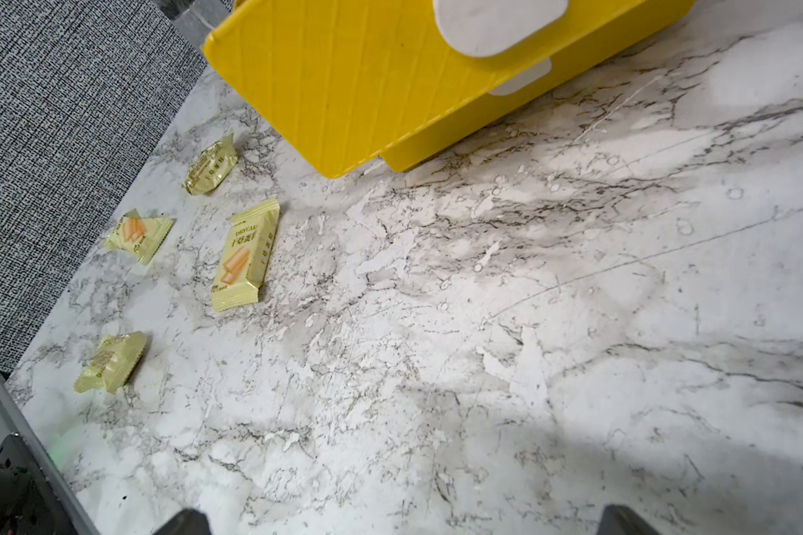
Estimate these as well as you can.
[INFO] the pale yellow packet @ column 241, row 272 estimated length (millimetres): 88
[INFO] the pale yellow packet @ column 241, row 272 distance from viewpoint (millimetres): 321
